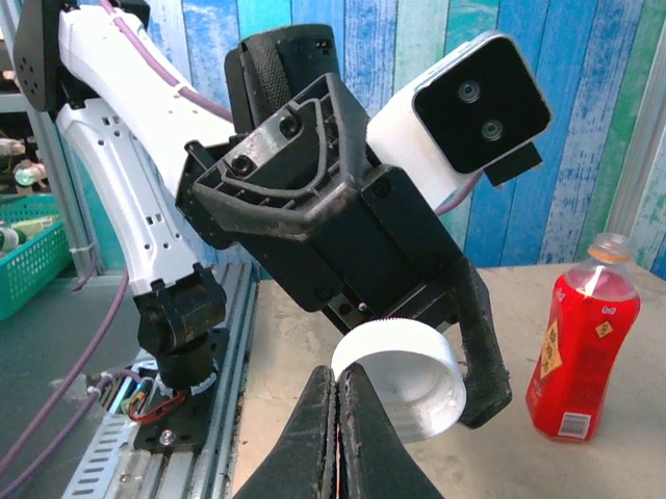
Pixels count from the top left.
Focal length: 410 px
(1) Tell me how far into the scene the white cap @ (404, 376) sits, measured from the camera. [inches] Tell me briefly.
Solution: The white cap @ (404, 376) appears at a camera distance of 3.5 inches.
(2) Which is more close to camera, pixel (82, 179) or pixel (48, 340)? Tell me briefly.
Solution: Between pixel (48, 340) and pixel (82, 179), the nearer to the camera turns out to be pixel (48, 340).
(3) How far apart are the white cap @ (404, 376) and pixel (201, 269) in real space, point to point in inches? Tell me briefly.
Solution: The distance from the white cap @ (404, 376) to pixel (201, 269) is 15.1 inches.
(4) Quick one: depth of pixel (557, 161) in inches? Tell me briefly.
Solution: Pixel (557, 161) appears at a camera distance of 29.6 inches.
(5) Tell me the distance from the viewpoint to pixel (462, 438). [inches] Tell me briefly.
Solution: Pixel (462, 438) lies at roughly 16.6 inches from the camera.
